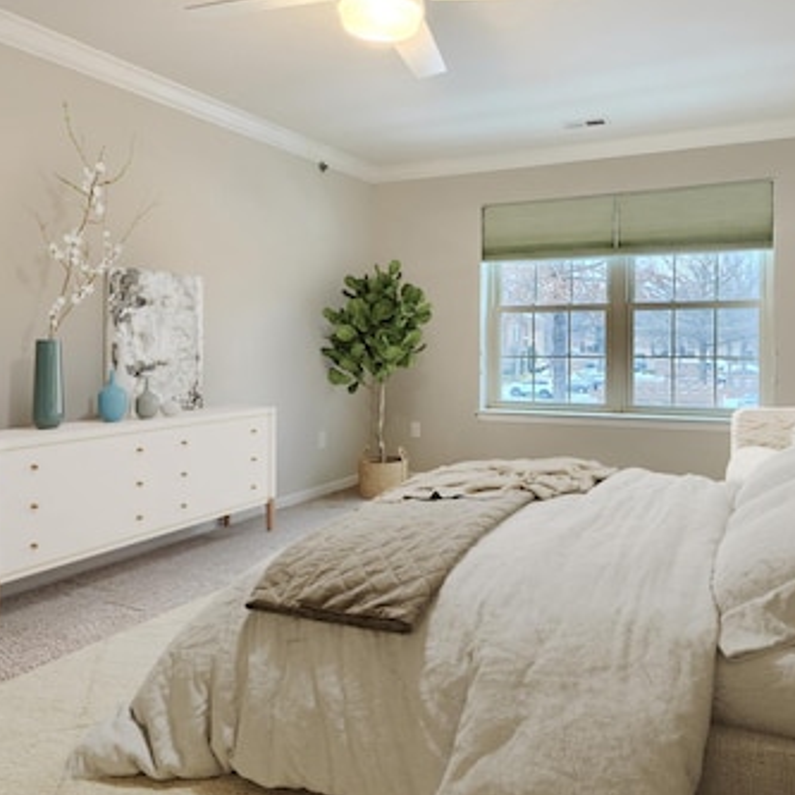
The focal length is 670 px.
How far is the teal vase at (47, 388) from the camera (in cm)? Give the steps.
Edge pixels: (48, 338), (47, 429)
Physical size: about 40.6 cm
Size in pixels = sqrt((48 - 47)^2 + (429 - 338)^2) = 91 px
Depth = focal length * physical size / size in pixels = 670 * 40.6 / 91 = 298.9 cm
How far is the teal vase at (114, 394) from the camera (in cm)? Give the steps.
Edge pixels: (111, 365), (111, 423)
Physical size: about 28.3 cm
Size in pixels = 423 - 365 = 58 px
Depth = focal length * physical size / size in pixels = 670 * 28.3 / 58 = 326.9 cm
